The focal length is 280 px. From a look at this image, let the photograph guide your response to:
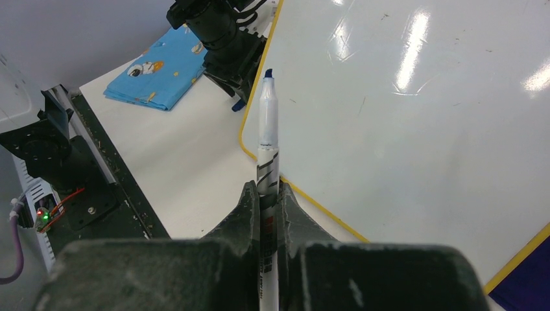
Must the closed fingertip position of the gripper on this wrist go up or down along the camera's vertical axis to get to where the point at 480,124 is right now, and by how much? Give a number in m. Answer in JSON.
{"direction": "up", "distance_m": 0.045}

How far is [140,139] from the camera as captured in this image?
51.0 cm

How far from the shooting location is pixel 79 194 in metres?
0.438

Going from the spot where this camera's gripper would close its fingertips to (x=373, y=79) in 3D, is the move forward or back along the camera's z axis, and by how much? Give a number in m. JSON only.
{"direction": "forward", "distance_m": 0.143}

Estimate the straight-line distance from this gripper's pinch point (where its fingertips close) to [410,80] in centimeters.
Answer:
20.3

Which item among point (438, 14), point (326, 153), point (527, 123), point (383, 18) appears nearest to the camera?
point (527, 123)

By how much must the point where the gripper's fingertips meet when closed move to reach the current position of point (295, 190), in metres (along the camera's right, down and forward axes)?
(0.032, 0.031, 0.237)

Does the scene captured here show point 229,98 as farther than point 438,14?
Yes

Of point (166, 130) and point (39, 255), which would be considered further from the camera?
point (166, 130)

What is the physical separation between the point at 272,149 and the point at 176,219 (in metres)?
0.336

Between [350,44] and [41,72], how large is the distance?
0.674m

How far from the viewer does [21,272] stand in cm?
38.3

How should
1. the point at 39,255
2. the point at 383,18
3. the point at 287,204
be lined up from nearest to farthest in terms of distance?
the point at 287,204 → the point at 383,18 → the point at 39,255

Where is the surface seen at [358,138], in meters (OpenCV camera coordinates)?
(0.095, -0.020, 0.313)

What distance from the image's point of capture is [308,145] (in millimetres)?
356

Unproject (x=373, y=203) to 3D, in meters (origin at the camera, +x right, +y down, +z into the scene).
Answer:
(0.113, 0.053, 0.316)

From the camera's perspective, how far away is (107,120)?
0.553 meters

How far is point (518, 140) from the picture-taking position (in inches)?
9.01

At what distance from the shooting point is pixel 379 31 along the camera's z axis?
0.282m

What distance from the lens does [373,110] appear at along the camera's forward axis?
29.9cm

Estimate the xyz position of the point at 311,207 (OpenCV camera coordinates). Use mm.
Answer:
(52, 70, 384)

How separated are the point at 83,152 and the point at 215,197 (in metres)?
0.272

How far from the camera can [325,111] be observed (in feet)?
1.094

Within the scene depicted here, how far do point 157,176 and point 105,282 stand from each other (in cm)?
45.9

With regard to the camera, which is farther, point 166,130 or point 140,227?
point 166,130

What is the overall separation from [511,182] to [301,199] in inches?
9.00

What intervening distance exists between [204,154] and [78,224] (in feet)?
0.685
